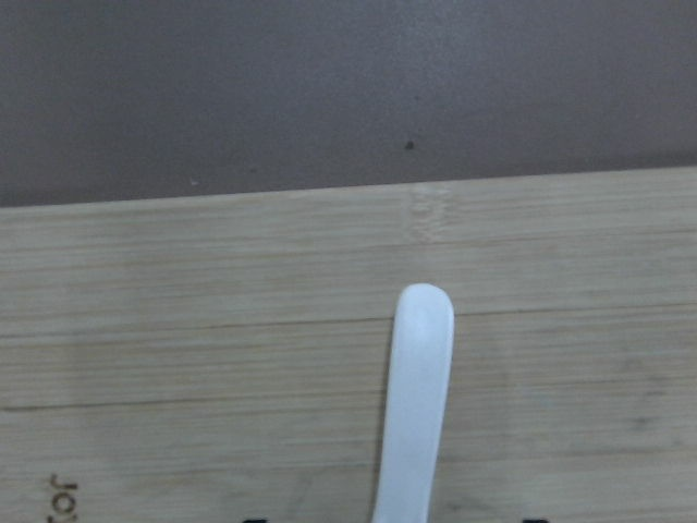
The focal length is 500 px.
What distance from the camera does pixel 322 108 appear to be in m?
0.174

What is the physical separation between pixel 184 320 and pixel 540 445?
117 mm

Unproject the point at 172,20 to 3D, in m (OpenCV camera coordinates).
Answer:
(-0.062, -0.083, 0.175)

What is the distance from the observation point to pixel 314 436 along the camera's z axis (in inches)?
6.15

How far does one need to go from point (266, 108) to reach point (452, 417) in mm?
119

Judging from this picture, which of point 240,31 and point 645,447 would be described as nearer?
point 645,447

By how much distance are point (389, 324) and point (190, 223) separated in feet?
0.229

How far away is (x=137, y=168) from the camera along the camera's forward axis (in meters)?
0.175

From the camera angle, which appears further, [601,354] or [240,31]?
[240,31]

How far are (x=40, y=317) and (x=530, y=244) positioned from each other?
155mm

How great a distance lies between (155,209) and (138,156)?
0.093 feet

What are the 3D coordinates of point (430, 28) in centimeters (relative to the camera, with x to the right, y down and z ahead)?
(2.8, -7.9, 17.3)

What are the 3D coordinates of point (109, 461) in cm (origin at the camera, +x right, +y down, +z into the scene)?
(-7.5, 6.3, 15.8)

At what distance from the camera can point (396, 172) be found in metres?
0.173

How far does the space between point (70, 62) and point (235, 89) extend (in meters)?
0.059

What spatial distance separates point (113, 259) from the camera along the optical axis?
0.521 feet

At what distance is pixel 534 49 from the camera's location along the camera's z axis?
172mm

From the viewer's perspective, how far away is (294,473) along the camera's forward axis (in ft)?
0.513

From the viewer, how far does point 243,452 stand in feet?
0.514

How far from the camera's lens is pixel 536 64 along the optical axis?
0.172m
